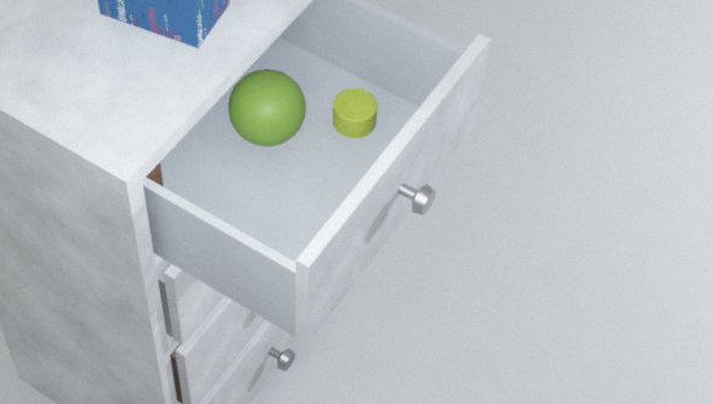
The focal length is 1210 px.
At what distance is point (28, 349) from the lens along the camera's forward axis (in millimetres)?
1392

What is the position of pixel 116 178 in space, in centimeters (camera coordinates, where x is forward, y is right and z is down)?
(94.7, -19.0, -1.9)

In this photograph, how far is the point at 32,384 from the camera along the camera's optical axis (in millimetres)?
1479

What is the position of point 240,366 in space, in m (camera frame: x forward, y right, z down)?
(1.372, -0.132, 0.187)

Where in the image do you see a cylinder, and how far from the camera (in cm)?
(354,112), 114.4 cm

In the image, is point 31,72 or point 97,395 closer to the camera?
point 31,72

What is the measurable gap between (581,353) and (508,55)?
0.516 m

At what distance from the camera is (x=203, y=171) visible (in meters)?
1.130

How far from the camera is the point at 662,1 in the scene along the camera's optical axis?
1938 mm

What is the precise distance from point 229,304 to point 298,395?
29.5 cm

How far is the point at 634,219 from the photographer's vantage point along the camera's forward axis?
5.521 feet

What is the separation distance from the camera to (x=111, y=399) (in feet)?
4.410

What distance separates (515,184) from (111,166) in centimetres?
86.6

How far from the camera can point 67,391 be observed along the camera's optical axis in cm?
141.7

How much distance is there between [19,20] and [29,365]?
21.10 inches

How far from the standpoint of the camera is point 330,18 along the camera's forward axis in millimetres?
1167
